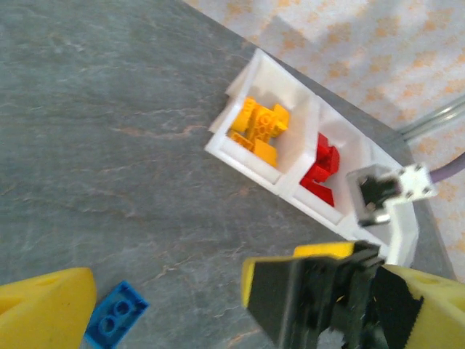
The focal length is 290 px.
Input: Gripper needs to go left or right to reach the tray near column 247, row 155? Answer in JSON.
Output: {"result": "right"}
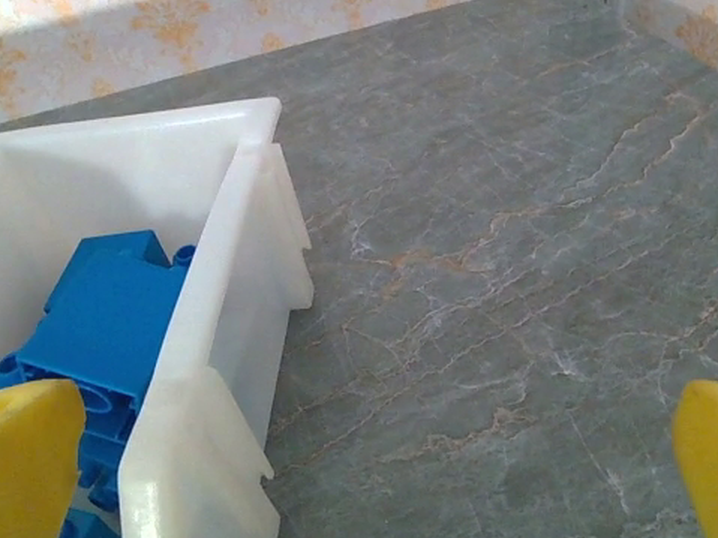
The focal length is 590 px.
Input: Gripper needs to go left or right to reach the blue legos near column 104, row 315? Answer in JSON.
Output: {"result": "left"}
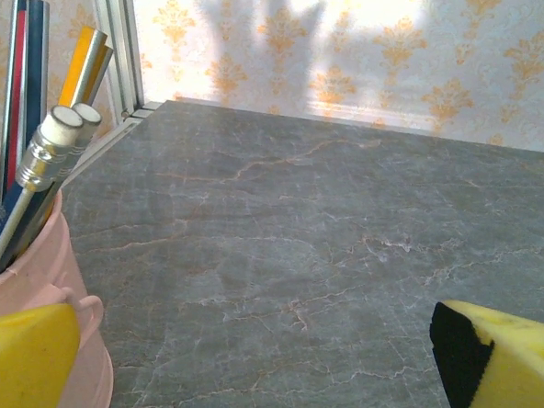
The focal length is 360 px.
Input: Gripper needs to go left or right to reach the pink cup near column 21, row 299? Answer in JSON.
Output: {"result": "left"}
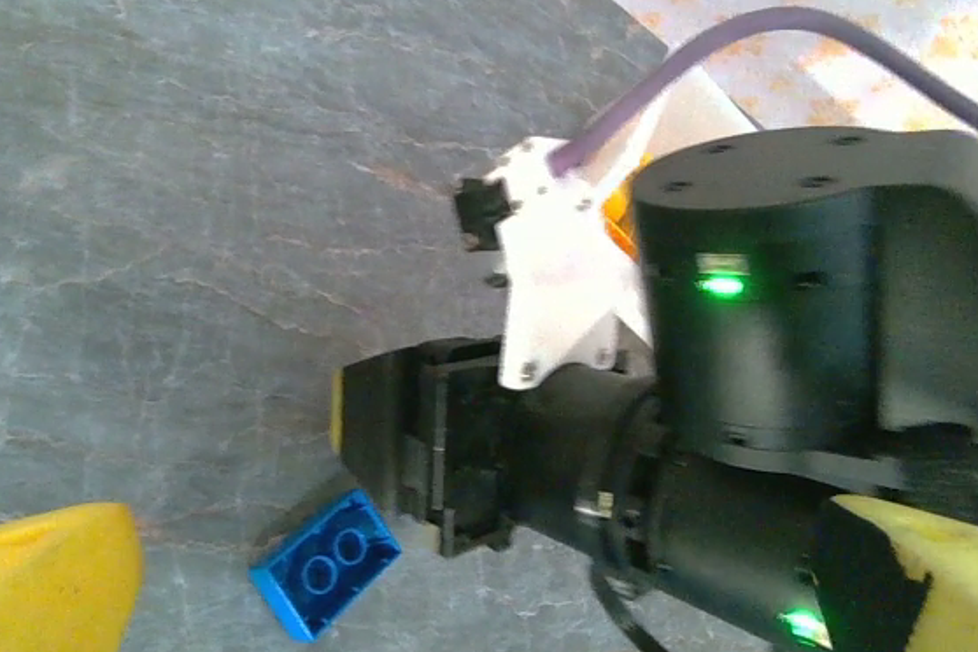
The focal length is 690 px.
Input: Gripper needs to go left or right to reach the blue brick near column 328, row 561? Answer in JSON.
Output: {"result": "left"}
